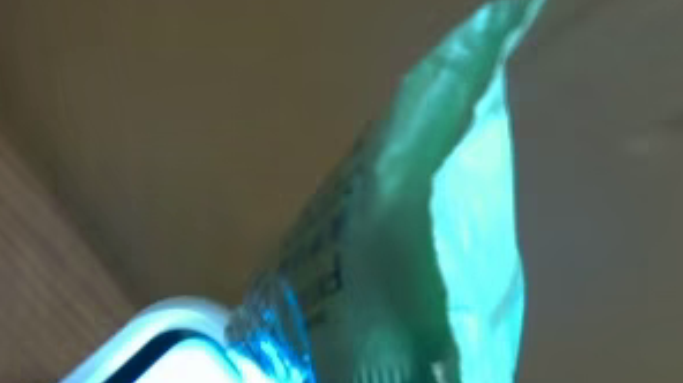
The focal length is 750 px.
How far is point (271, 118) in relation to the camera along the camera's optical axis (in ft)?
0.989

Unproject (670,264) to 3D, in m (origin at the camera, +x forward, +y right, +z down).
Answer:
(0.242, 0.111, 0.024)

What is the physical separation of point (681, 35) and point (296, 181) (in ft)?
0.497

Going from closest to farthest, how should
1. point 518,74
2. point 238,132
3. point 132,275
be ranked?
1. point 518,74
2. point 238,132
3. point 132,275

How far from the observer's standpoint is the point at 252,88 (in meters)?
0.302

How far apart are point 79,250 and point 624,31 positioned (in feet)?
0.784

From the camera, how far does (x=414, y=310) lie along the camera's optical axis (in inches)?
2.88

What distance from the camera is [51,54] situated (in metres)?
0.340

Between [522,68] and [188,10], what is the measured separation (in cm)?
13.7

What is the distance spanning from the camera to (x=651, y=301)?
0.812ft

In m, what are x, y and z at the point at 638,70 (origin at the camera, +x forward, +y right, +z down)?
(0.233, 0.095, -0.039)

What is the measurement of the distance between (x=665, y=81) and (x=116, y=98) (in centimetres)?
22.1

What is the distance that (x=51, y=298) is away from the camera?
312 mm

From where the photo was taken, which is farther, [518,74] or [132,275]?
[132,275]

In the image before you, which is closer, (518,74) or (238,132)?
(518,74)

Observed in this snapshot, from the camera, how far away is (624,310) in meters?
0.253

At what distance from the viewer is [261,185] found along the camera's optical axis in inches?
12.19

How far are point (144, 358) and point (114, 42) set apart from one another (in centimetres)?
15.5

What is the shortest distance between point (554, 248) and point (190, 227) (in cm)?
15.5

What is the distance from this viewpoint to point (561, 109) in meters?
0.249

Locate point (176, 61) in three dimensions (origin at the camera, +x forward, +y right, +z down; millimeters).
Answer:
(315, -65, -52)

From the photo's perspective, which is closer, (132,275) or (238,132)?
(238,132)

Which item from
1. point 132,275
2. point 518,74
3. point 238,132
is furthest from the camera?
point 132,275
